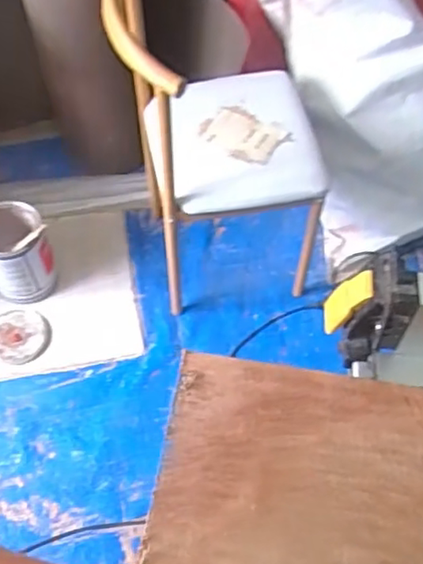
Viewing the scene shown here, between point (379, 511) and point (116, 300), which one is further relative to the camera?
point (116, 300)

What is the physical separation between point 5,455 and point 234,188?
787mm

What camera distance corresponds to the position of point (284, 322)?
1.550 meters

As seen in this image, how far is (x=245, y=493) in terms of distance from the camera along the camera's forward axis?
45.6 centimetres

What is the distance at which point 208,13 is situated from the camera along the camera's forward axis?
1.609 m

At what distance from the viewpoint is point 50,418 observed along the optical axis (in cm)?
144.4

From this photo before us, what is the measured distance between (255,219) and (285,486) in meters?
1.332

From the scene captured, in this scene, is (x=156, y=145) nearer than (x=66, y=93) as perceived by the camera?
Yes

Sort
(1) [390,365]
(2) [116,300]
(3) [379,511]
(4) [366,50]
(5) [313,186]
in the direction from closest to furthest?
1. (3) [379,511]
2. (1) [390,365]
3. (5) [313,186]
4. (4) [366,50]
5. (2) [116,300]

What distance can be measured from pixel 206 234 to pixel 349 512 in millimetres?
1320

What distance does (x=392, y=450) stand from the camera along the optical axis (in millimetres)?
471

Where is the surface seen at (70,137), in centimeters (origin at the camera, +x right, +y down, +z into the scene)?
(-41.8, -42.2, 191.2)

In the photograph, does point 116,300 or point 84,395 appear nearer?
point 84,395

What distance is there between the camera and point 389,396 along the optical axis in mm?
497

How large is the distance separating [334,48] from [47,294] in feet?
2.986

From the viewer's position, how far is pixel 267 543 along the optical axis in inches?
17.04

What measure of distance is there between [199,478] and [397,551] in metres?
0.155

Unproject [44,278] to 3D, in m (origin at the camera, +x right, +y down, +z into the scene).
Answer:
(-0.426, -0.006, 1.596)

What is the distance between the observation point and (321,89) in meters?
1.505

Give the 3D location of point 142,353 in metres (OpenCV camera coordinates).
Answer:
(-0.171, 0.179, 1.534)

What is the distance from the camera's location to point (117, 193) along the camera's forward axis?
178.9cm

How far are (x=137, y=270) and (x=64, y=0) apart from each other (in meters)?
0.642

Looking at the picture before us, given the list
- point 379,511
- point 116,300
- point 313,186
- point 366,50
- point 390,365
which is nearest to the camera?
point 379,511
